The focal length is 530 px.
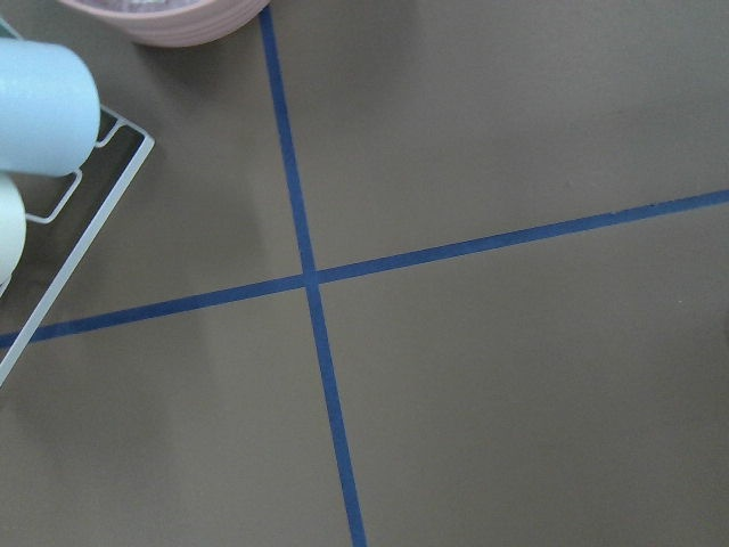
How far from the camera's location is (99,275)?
394 mm

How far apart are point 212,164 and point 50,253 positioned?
136 mm

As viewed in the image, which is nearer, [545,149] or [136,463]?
[136,463]

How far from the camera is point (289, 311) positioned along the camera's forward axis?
1.292ft

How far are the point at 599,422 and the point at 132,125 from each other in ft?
1.343

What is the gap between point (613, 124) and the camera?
412 mm

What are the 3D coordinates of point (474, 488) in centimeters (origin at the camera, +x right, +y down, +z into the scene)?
(7.9, 15.3, 38.3)

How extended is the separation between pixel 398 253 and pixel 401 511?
7.36 inches

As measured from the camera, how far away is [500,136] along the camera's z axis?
40.9 centimetres

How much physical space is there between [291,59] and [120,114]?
0.138m

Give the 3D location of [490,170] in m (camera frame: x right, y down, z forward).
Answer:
(0.096, -0.082, 0.407)

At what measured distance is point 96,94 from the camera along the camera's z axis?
0.304m

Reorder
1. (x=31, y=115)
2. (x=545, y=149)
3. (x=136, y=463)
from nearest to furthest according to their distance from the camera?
(x=31, y=115), (x=136, y=463), (x=545, y=149)

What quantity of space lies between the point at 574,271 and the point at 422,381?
142 millimetres

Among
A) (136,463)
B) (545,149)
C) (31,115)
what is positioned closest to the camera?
(31,115)

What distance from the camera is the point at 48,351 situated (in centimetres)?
38.7

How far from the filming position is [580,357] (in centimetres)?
39.4

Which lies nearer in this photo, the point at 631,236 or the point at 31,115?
the point at 31,115

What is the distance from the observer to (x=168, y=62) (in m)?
0.410

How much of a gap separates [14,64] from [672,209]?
1.456 feet

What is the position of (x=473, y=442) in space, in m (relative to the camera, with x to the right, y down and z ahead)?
(0.079, 0.121, 0.386)

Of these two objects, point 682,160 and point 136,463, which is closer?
point 136,463

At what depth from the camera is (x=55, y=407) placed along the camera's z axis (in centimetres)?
38.4
